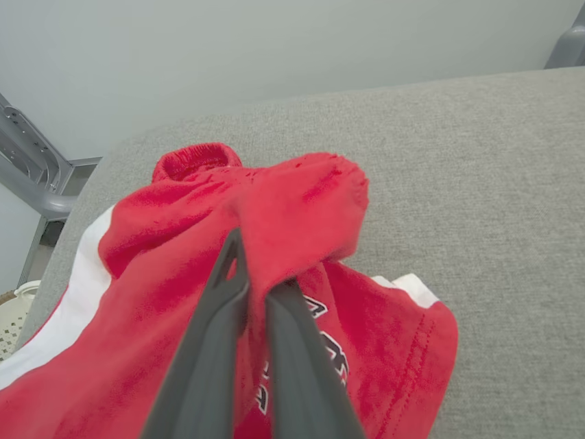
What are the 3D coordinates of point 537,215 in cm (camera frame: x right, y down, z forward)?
(13.3, -0.2, 20.1)

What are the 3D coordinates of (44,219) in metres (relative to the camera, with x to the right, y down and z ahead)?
(-0.505, -0.001, 0.613)

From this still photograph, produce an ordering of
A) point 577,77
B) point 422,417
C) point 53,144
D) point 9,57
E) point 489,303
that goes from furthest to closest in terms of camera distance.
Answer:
point 53,144, point 9,57, point 577,77, point 489,303, point 422,417

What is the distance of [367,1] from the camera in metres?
0.479

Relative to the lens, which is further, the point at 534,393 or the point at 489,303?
the point at 489,303

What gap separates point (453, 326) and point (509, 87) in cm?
21.2

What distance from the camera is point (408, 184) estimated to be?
0.223 m

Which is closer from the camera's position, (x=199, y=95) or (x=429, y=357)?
(x=429, y=357)

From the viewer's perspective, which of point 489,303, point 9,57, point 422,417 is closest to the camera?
point 422,417

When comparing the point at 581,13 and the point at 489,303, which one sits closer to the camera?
the point at 489,303

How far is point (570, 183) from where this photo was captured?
21.2 cm

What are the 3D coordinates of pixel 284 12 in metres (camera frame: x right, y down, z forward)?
(-0.011, -0.299, 0.480)

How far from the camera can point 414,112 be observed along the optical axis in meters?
0.269

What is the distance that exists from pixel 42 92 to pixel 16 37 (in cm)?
10.3

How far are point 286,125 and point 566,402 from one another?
0.761 feet

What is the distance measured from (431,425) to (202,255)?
0.390ft

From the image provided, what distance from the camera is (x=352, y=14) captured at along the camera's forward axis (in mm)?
492

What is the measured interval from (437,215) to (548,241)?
5.4cm

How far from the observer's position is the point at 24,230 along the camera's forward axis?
55.5 cm

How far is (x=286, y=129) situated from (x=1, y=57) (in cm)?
56.2

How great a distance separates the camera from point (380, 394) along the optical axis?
0.150 metres

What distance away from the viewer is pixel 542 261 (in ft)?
0.609

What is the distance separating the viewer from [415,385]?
0.496 ft
